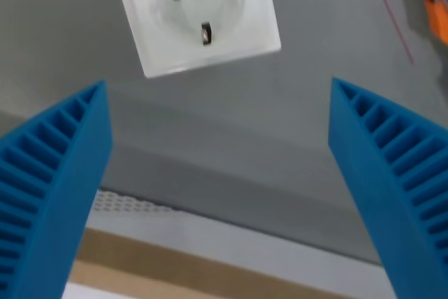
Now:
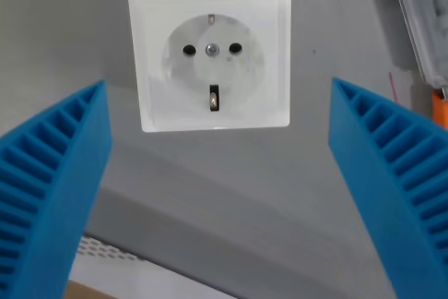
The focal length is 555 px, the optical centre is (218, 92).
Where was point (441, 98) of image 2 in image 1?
[432, 2]
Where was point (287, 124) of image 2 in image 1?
[278, 48]
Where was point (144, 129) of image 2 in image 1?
[146, 75]
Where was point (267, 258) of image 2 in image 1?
[296, 191]
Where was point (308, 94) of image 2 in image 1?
[302, 22]
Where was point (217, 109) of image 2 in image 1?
[209, 42]
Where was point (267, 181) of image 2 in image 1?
[280, 115]
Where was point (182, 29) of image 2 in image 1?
out of view
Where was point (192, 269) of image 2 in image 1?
[226, 212]
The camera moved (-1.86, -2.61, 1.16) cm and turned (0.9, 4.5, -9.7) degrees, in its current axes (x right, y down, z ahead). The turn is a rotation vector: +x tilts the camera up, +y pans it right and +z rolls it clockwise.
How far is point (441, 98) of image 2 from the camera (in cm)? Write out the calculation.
Match in image 1: (432, 2)
Lens distortion: small
With the camera's turn undone = (432, 2) rotated by (-0.9, -4.5, 9.7) degrees = (394, 46)
Disparity in y = 46 - 98 = -52 px
Pixels from centre = 46 - 92 = -46 px
Depth = (focal length * move down - pixels from centre * move ahead) / disparity = (555 * (-2.61) - (-46) * 1.16) / (-52) = (-1448.55 - (-53.36)) / (-52) = -1395.19 / (-52) = 26.8 cm
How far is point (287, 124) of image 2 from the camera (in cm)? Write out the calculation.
Match in image 1: (278, 48)
Lens distortion: small
With the camera's turn undone = (278, 48) rotated by (-0.9, -4.5, 9.7) degrees = (240, 64)
Disparity in y = 64 - 124 = -60 px
Pixels from centre = 64 - 92 = -28 px
Depth = (focal length * move down - pixels from centre * move ahead) / disparity = (555 * (-2.61) - (-28) * 1.16) / (-60) = (-1448.55 - (-32.48)) / (-60) = -1416.07 / (-60) = 23.6 cm
